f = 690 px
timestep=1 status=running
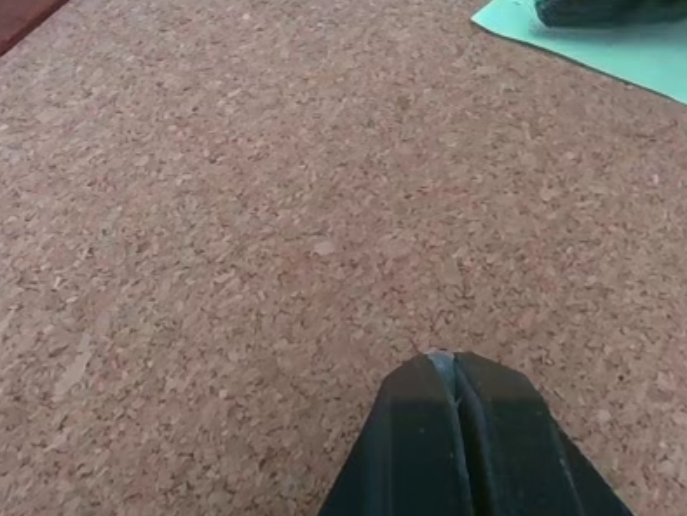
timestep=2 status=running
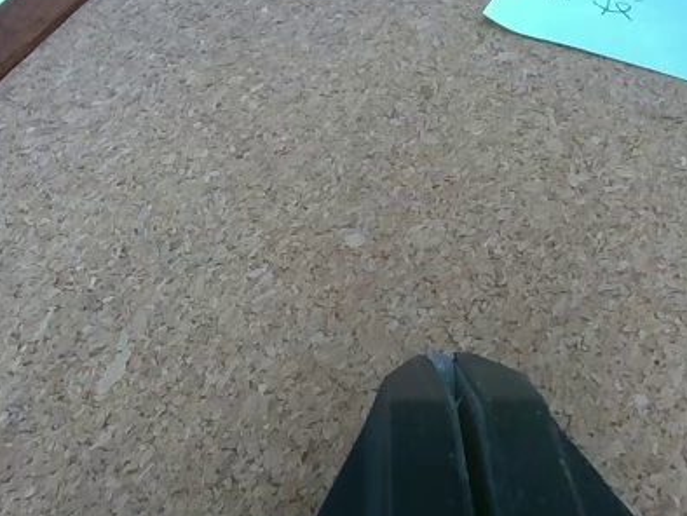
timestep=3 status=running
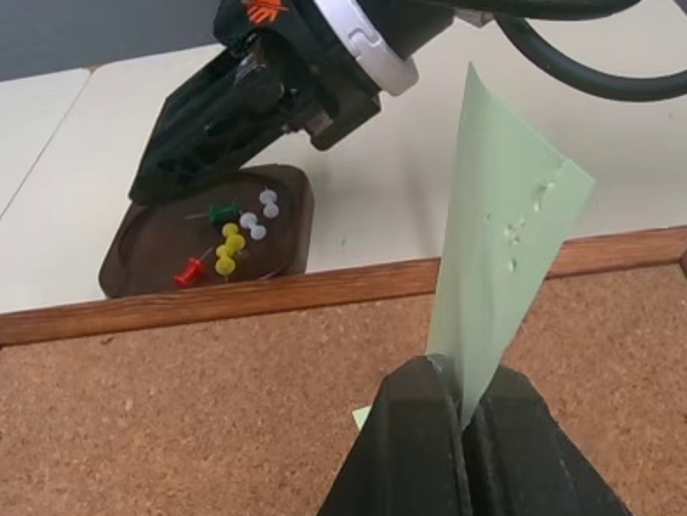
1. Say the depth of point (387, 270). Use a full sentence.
The z-distance from the camera to point (387, 270) is 26.5 cm.
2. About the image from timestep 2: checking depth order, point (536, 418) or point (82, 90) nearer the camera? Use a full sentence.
Between point (536, 418) and point (82, 90), the one closer to the camera is point (536, 418).
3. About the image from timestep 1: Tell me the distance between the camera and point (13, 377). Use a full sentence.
Point (13, 377) lies at roughly 11.0 cm from the camera.
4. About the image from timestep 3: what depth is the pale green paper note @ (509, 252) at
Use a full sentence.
The distance from the camera to the pale green paper note @ (509, 252) is 7.8 cm.
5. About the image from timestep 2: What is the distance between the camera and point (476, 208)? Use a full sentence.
Judging by eye, point (476, 208) is 12.6 cm from the camera.
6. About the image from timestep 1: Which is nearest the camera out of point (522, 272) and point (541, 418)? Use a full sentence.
Depth-wise, of point (522, 272) and point (541, 418), the nearer is point (541, 418).
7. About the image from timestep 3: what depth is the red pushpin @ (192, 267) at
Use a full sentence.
Measured from the camera, the red pushpin @ (192, 267) is 29.3 cm away.
